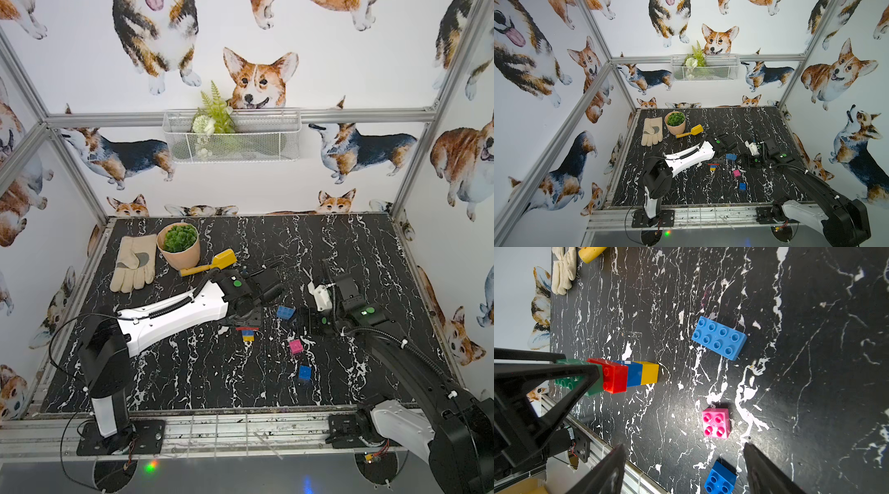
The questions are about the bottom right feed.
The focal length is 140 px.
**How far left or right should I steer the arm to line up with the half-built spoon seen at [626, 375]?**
Left: 0.076 metres.

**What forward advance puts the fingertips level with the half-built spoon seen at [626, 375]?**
Approximately 0.090 metres.

